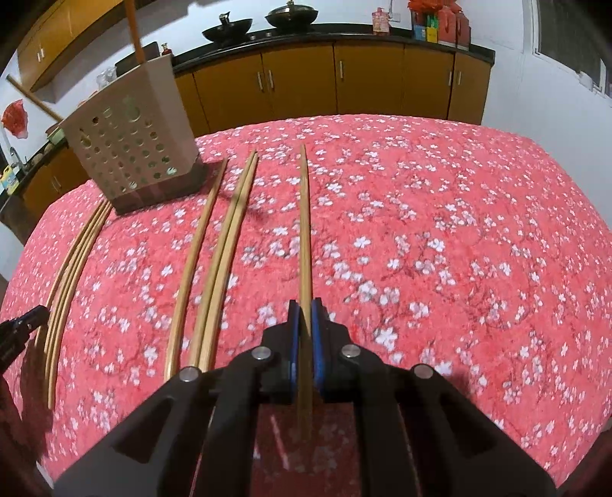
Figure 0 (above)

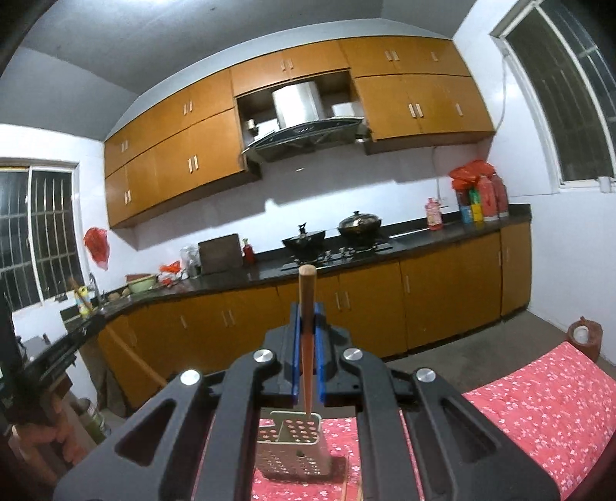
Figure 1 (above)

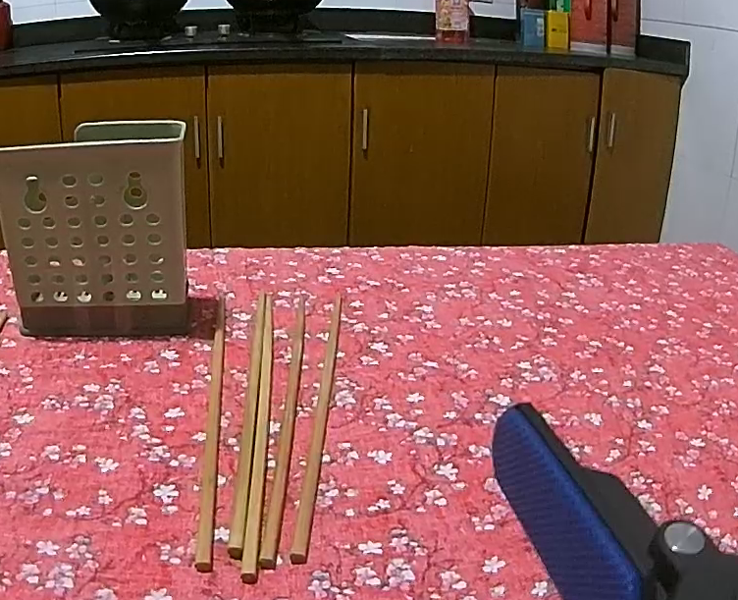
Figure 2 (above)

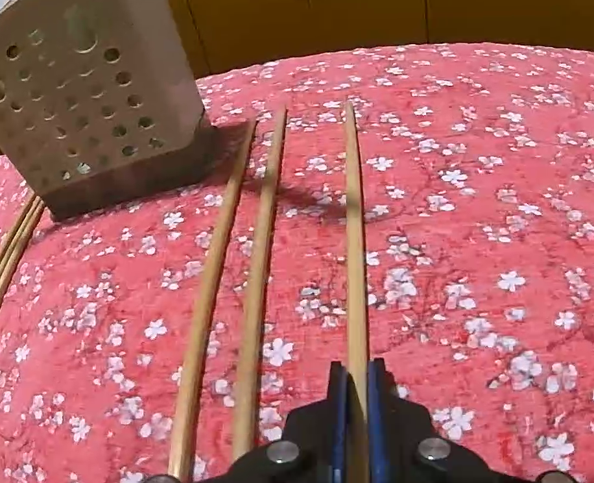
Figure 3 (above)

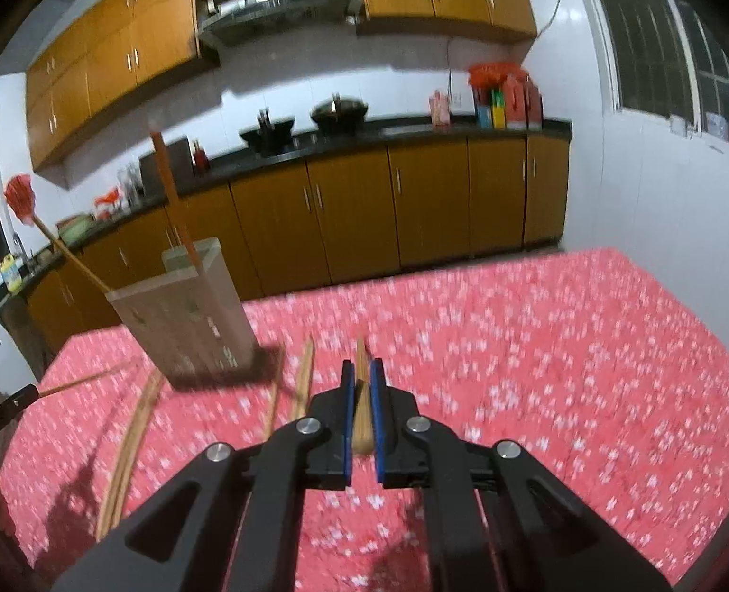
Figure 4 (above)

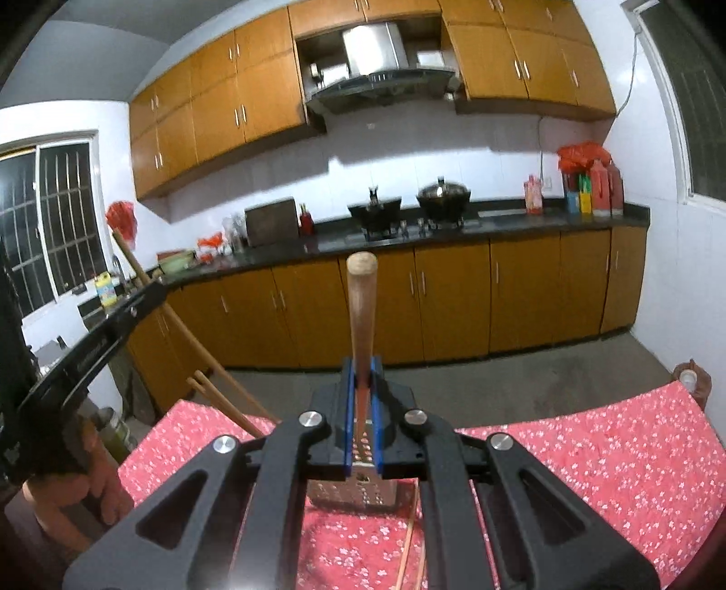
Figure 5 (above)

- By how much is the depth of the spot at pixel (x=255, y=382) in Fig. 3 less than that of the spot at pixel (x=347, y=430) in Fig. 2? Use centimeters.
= 21
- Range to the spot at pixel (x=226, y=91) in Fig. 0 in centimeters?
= 101
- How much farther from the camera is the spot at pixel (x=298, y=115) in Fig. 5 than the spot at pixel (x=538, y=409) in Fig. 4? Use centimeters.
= 110
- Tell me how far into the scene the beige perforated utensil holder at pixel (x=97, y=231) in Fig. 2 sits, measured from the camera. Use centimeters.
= 37
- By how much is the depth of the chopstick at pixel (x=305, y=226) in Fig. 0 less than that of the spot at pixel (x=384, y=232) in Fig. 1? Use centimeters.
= 169
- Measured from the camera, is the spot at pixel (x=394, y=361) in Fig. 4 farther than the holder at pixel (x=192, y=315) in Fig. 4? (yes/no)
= Yes.
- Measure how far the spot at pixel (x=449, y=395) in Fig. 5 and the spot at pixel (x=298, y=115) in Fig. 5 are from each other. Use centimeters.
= 173
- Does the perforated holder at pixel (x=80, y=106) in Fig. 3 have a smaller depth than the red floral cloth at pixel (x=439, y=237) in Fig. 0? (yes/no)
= No.
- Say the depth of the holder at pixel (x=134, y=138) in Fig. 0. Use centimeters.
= 16
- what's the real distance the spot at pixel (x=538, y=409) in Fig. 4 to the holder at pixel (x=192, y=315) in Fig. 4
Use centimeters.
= 33
